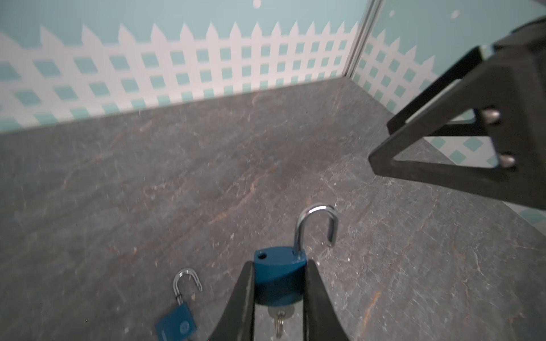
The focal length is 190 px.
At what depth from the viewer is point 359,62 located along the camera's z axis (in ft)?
2.373

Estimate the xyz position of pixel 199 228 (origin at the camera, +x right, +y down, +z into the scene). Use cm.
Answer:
(-12.8, 9.8, 31.5)

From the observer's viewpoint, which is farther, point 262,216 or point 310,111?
point 310,111

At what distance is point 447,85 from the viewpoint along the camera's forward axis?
0.502 feet

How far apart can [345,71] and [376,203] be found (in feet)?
1.823

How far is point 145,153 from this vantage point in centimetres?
39.2

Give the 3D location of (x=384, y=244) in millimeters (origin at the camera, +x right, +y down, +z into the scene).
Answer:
(192, 132, 337)

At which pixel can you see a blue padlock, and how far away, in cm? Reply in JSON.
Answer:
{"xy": [278, 283], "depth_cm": 7.9}

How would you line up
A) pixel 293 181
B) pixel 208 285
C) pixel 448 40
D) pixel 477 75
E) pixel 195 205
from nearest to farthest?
pixel 477 75, pixel 208 285, pixel 195 205, pixel 293 181, pixel 448 40

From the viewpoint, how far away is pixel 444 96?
97 millimetres

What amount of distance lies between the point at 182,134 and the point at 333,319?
0.458 m

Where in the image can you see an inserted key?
[279,317]

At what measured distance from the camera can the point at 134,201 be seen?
1.079ft

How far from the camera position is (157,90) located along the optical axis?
1.642 feet

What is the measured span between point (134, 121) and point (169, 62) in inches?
6.24

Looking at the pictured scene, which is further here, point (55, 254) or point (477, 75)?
point (55, 254)

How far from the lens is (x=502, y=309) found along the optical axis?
29.6cm

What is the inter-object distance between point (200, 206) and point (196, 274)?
0.102 meters

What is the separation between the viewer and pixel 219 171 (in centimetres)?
38.9
